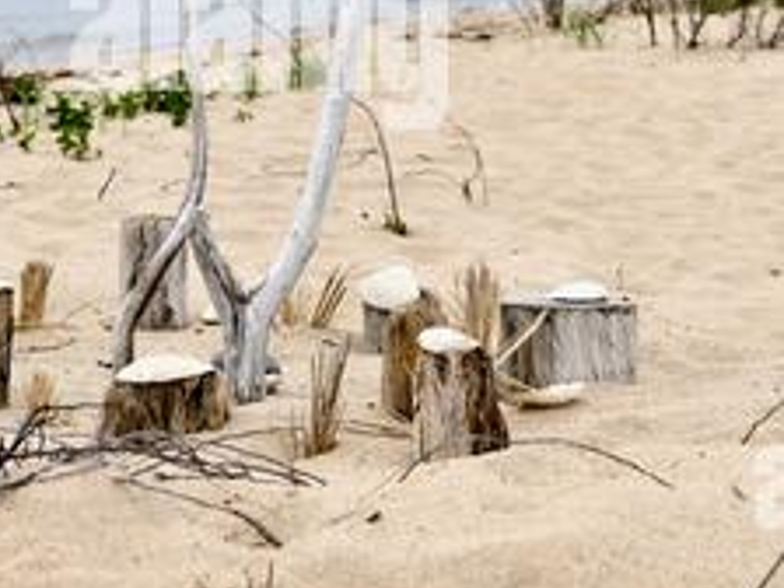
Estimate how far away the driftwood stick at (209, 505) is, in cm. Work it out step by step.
Edges: (126, 476), (283, 546)
Actual size: about 28.8 cm
Apparent size = sqrt((283 - 126)^2 + (546 - 476)^2) = 172 px
Focal length: about 1990 px
Distance = focal length * actual size / apparent size = 1990 * 28.8 / 172 = 333.2 cm
